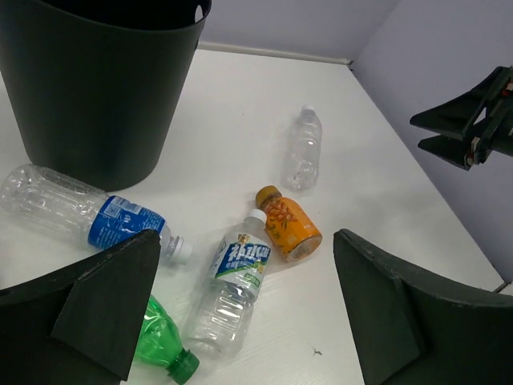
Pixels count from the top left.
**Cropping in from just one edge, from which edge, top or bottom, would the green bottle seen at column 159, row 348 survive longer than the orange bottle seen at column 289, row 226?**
Top

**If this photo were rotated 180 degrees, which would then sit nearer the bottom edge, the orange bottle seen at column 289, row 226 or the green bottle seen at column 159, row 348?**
The orange bottle

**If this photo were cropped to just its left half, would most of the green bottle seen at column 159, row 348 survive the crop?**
Yes

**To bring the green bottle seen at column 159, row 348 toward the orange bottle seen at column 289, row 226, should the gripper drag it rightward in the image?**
Yes

